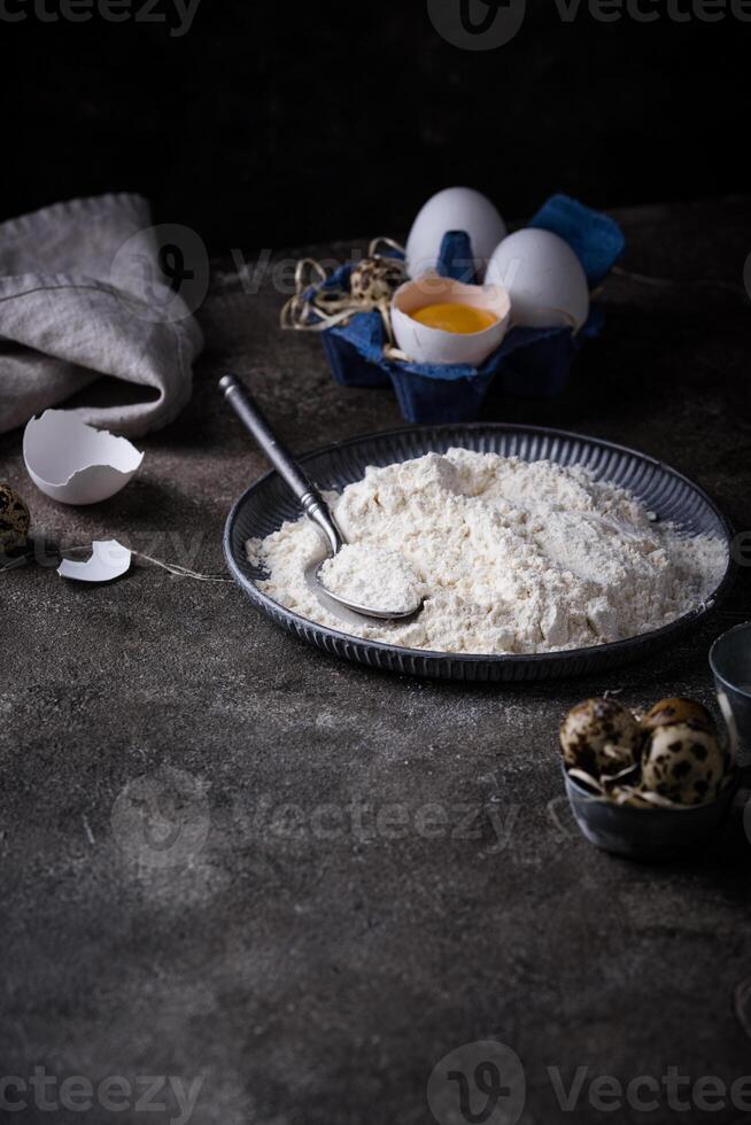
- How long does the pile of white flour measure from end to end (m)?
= 0.171
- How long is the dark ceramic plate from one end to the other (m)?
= 0.200
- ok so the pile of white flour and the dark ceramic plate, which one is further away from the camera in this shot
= dark ceramic plate
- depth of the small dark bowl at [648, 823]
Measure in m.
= 0.580
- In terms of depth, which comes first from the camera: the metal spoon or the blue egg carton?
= metal spoon
